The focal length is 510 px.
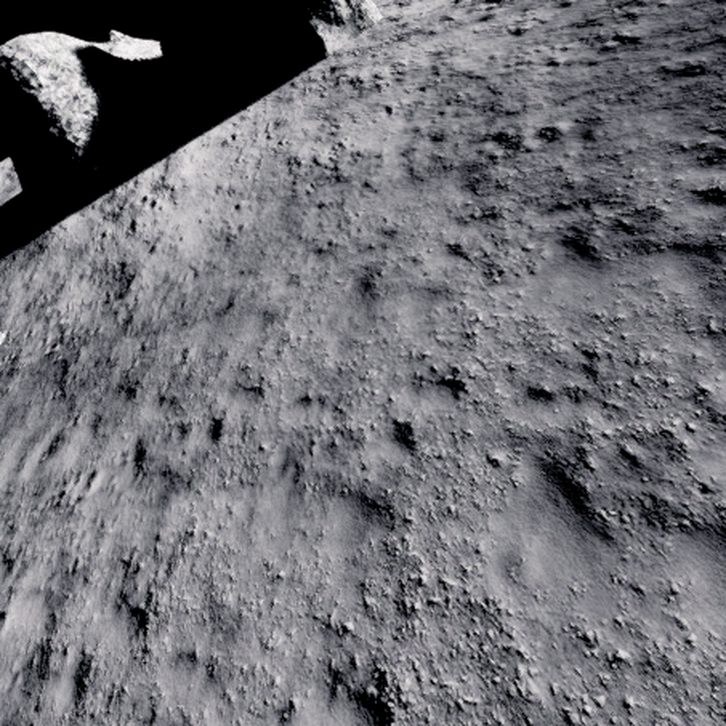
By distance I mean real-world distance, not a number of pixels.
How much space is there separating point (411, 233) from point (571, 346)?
4984 mm

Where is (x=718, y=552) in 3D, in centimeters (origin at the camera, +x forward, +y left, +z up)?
(510, -326, -171)

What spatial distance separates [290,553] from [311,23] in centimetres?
2464

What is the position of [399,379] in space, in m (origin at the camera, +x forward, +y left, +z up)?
(8.53, -0.58, -0.22)

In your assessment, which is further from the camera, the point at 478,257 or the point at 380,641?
the point at 478,257

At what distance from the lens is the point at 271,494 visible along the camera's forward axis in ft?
27.2

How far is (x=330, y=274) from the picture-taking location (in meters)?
11.6

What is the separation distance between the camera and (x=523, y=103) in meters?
12.5

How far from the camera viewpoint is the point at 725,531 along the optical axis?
17.0 feet

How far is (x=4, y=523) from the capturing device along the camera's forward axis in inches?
437

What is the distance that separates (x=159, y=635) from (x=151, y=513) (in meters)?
2.25

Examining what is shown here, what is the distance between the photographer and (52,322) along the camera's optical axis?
16834 mm

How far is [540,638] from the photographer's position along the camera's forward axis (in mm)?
5371

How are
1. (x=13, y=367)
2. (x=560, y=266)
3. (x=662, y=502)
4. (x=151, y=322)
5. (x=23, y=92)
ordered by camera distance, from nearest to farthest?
(x=662, y=502)
(x=560, y=266)
(x=151, y=322)
(x=13, y=367)
(x=23, y=92)

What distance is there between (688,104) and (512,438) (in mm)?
7434

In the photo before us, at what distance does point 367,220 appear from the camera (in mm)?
12400

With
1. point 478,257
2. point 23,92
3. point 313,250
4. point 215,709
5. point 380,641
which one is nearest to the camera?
point 380,641

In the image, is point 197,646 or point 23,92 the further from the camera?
point 23,92

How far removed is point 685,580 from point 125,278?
16926 mm

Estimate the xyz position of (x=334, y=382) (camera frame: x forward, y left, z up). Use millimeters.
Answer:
(9271, 543, -302)

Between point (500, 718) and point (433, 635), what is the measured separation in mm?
958

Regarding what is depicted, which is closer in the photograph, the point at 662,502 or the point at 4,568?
the point at 662,502

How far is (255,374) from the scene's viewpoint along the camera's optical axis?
10.5 m
